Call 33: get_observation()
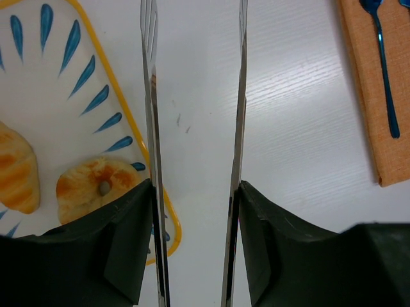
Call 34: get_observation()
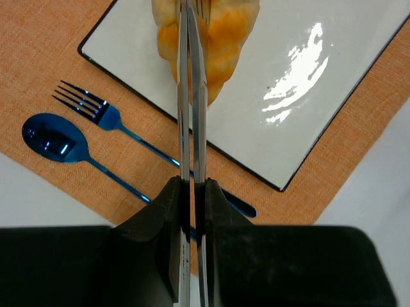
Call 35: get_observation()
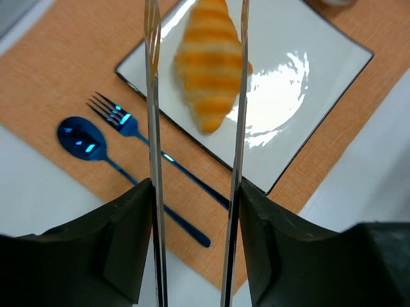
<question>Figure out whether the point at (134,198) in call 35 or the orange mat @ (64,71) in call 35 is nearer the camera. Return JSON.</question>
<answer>{"result": "point at (134,198) in call 35"}</answer>
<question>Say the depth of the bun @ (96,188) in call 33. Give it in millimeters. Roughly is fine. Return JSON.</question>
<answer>{"result_mm": 313}</answer>
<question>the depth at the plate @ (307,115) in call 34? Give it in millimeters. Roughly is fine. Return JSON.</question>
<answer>{"result_mm": 221}</answer>
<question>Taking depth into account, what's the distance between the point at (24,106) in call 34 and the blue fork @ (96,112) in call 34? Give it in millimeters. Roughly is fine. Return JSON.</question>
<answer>{"result_mm": 65}</answer>
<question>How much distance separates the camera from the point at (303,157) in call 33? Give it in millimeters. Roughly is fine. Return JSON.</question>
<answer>{"result_mm": 326}</answer>
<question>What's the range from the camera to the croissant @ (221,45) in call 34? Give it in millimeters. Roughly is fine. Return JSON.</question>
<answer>{"result_mm": 135}</answer>
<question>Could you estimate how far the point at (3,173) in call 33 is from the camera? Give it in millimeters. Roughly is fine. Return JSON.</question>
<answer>{"result_mm": 277}</answer>
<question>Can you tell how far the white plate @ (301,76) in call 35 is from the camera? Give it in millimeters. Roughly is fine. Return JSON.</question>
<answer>{"result_mm": 293}</answer>
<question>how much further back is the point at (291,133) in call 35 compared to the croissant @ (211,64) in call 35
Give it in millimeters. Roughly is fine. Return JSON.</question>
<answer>{"result_mm": 48}</answer>
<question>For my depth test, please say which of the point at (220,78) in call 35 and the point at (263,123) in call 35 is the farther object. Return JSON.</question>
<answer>{"result": "point at (263,123) in call 35"}</answer>
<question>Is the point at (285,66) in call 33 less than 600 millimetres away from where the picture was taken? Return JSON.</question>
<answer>{"result": true}</answer>
